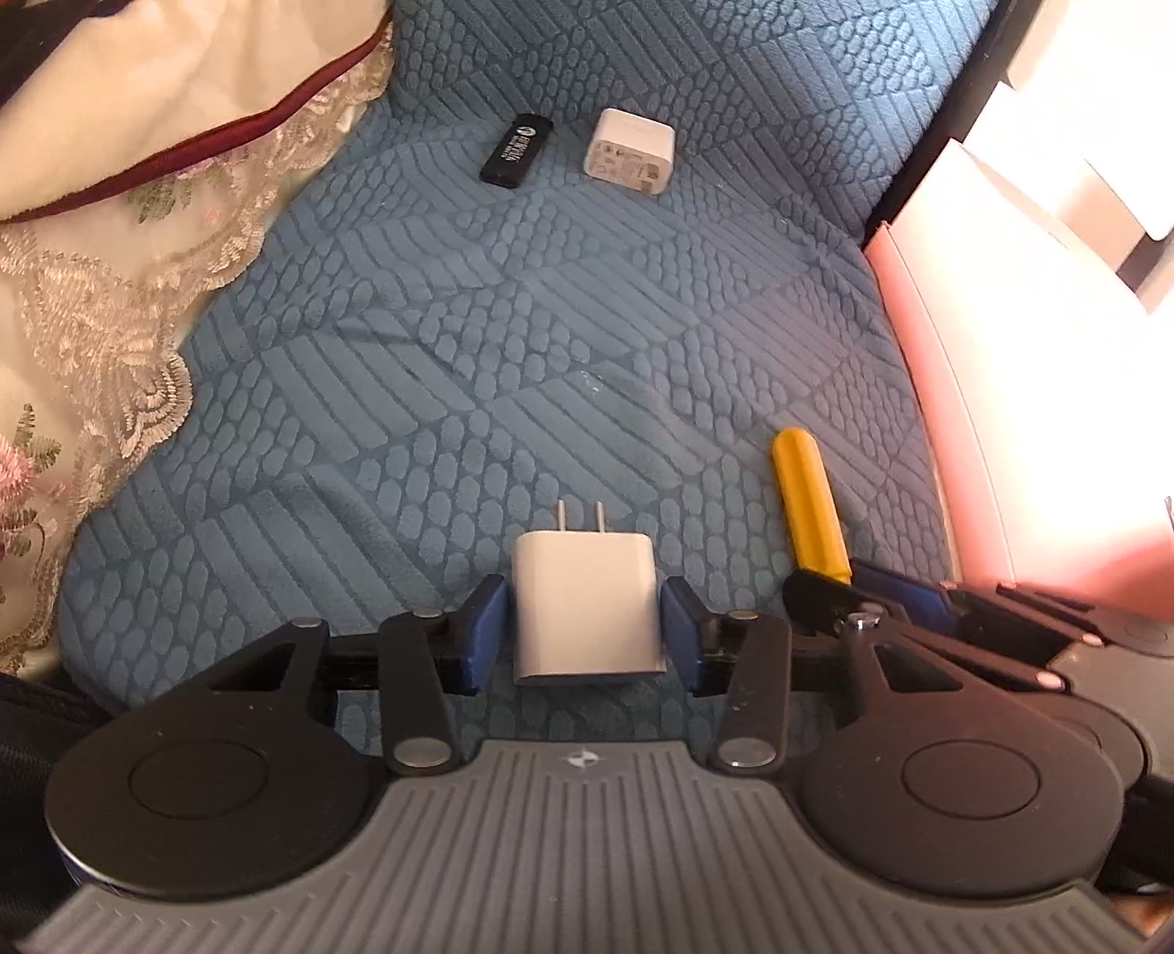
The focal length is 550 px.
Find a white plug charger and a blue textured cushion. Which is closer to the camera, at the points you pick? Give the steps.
White plug charger: at (585, 606), depth ≈ 14.2 cm
Blue textured cushion: at (514, 353), depth ≈ 21.9 cm
Depths: 14.2 < 21.9
Closer to the camera: white plug charger
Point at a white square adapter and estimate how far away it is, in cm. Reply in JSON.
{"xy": [629, 151], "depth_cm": 28.5}
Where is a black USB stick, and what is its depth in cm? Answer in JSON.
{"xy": [516, 149], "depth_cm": 28.4}
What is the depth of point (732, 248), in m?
0.299
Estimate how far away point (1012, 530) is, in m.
0.201
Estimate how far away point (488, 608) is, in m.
0.118
